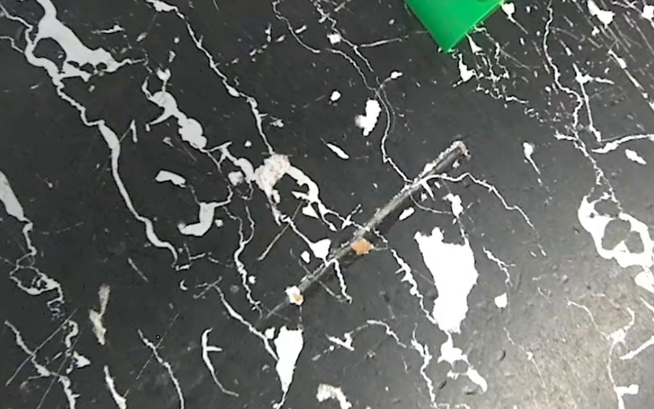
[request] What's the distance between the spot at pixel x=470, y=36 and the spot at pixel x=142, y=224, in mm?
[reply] 159 millimeters
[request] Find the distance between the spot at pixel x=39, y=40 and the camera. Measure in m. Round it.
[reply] 0.25 meters
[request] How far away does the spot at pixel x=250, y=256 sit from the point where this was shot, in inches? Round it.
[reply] 10 inches
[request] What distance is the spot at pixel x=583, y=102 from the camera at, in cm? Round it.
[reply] 25 centimeters
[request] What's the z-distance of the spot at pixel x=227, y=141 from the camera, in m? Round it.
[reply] 0.25 meters
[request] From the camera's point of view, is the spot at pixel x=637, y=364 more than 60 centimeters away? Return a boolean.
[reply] false
